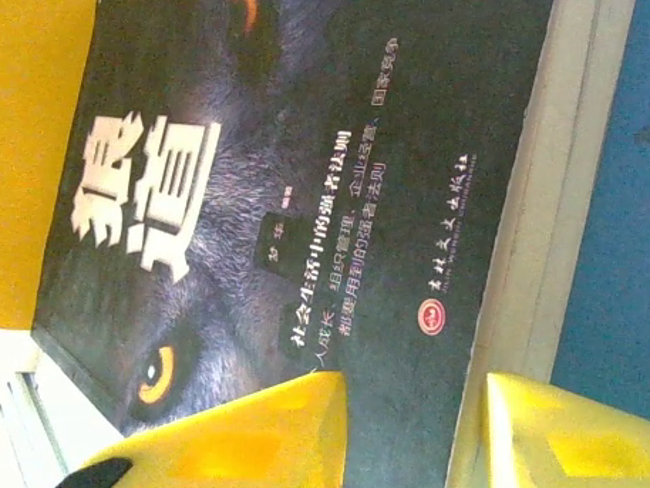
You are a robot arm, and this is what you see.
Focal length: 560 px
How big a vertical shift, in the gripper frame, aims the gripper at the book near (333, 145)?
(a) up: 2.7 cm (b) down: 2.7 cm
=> (a)
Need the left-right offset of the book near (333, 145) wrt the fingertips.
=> Left: 1.8 cm
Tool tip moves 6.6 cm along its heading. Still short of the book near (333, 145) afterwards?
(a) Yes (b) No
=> (b)
